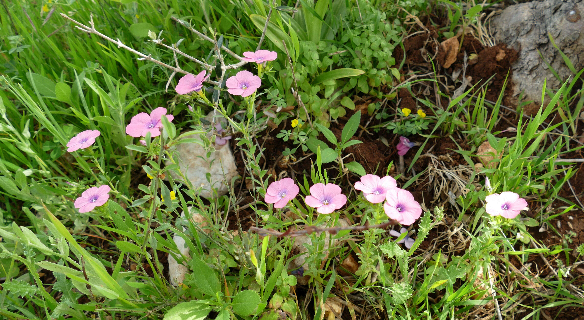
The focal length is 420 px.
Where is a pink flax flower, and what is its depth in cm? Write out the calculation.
Pixel: (148, 123)
Edge pixels: (125, 132), (171, 114)
Size in pixels = √((171 − 125)² + (132 − 114)²) = 49 px
Physical size ≈ 2.8 cm
Distance = focal length × physical size / size in pixels = 420 × 2.8 / 49 = 24.0 cm
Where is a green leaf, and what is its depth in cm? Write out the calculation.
Pixel: (337, 74)
Edge pixels: (312, 81), (362, 70)
Size in pixels = √((362 − 312)² + (81 − 70)²) = 51 px
Physical size ≈ 4.2 cm
Distance = focal length × physical size / size in pixels = 420 × 4.2 / 51 = 34.6 cm
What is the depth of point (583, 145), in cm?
33.6
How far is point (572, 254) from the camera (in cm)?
30.0
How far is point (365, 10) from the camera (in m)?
0.357
